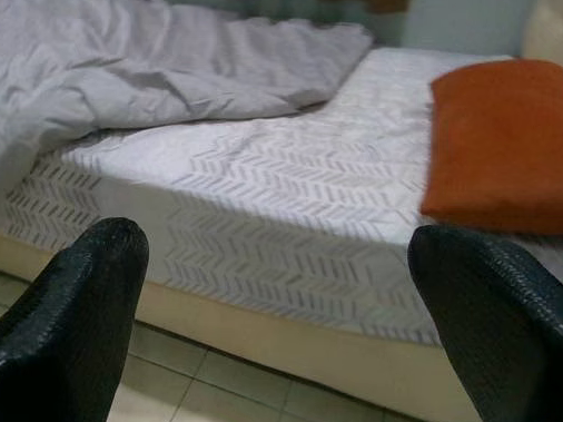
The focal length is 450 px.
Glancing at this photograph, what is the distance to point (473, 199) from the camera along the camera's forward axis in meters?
0.579

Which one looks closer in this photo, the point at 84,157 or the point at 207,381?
the point at 84,157

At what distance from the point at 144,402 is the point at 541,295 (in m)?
0.907

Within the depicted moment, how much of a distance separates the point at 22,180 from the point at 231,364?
53.5 centimetres

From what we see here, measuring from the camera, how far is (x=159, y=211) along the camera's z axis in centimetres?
69.8

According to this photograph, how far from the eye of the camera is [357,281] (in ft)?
2.165

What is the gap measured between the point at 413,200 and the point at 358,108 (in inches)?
13.38

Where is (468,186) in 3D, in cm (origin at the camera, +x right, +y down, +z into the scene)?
(23.5, -3.1, 58.7)

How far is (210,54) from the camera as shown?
112.0 cm

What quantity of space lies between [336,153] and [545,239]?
32.5cm

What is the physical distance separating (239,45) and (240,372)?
2.675ft

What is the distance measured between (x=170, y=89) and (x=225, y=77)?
0.213 metres

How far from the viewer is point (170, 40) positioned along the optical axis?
3.886 feet

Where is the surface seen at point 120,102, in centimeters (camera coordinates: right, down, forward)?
(-27.1, -18.1, 74.6)

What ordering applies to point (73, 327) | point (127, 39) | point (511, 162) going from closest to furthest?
1. point (73, 327)
2. point (511, 162)
3. point (127, 39)

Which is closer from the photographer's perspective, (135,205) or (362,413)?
(135,205)

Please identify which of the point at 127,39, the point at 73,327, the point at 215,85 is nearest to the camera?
the point at 73,327

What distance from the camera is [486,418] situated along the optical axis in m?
0.079

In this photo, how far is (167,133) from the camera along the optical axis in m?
0.767

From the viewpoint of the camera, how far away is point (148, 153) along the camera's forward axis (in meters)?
0.724

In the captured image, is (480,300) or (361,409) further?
(361,409)

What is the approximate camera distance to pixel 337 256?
0.648m

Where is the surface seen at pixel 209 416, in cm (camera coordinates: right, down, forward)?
(-13.5, 38.5, 84.1)
